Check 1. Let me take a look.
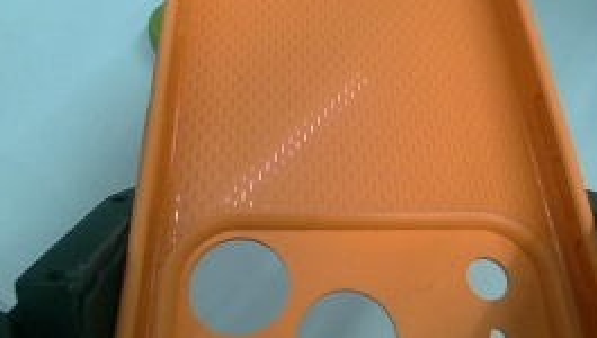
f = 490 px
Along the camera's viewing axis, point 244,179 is 0.090 m out.
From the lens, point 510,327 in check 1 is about 0.079 m away.
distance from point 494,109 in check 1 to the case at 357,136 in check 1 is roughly 0.031 m
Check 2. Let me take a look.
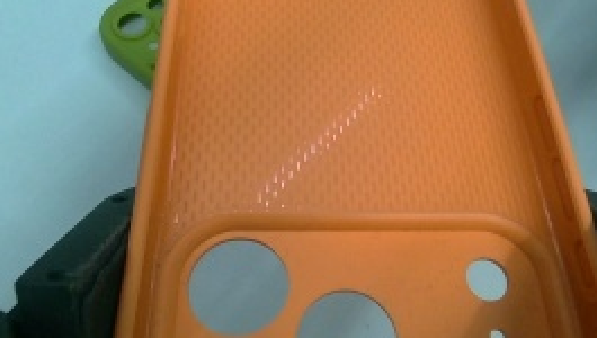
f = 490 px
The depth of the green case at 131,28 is 0.222 m.
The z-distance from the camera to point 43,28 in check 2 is 0.231 m.
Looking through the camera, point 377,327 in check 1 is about 0.192 m away.
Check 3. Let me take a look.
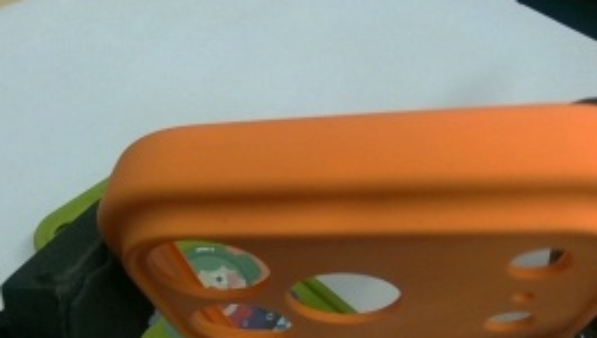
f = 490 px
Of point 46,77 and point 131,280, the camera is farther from point 46,77.
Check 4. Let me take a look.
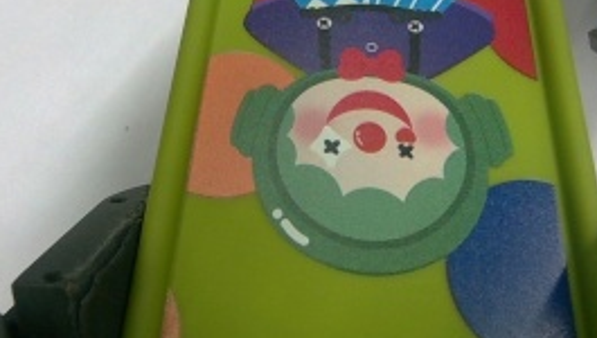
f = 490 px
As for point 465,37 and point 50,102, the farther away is point 50,102.
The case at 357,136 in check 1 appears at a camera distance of 0.095 m.
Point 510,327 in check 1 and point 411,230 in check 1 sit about 0.023 m from each other.
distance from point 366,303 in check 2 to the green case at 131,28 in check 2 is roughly 0.157 m
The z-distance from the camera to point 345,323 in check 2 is 0.186 m.
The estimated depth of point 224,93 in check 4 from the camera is 0.084 m.
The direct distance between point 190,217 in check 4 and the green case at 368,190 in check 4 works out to 0.028 m.
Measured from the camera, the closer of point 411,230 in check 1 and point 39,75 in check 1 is point 411,230 in check 1.
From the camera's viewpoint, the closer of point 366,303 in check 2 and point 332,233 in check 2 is point 332,233 in check 2.
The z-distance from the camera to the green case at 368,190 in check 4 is 0.075 m.
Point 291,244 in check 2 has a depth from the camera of 0.085 m.
